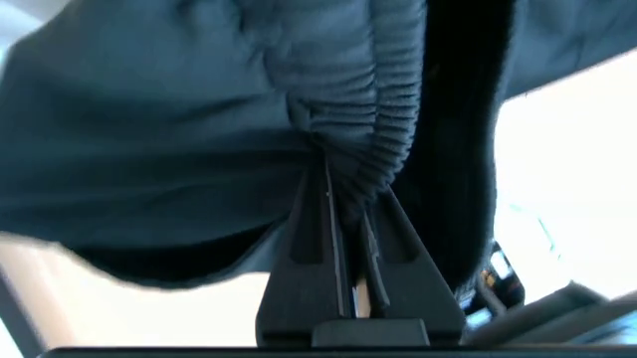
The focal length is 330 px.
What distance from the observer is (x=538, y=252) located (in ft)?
2.962

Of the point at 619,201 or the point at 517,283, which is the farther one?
the point at 619,201

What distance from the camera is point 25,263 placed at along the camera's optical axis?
1.415 meters

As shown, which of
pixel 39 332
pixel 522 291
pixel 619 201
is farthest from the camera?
pixel 39 332

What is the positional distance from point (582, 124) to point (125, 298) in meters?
1.862

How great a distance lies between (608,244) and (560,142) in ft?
1.251

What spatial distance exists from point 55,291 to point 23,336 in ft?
0.672

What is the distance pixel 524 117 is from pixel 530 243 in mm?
495

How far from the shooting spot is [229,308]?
1.238 metres

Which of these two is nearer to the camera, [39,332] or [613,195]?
[613,195]

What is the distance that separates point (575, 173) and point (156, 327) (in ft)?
5.470

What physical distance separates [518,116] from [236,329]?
1.297m

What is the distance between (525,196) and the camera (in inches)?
45.45

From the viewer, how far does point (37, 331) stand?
1379mm

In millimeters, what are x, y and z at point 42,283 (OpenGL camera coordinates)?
(-1192, -453, -1393)

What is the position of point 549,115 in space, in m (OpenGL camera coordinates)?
(0.827, 0.227, -1.154)

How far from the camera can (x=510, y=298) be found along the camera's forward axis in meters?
0.883

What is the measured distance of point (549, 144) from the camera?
3.782 feet

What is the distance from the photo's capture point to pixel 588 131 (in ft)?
3.742

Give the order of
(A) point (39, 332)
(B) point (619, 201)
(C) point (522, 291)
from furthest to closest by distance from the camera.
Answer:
1. (A) point (39, 332)
2. (B) point (619, 201)
3. (C) point (522, 291)

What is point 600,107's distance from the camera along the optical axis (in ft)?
3.731

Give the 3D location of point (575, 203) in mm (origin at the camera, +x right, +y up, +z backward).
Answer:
(906, -84, -1138)
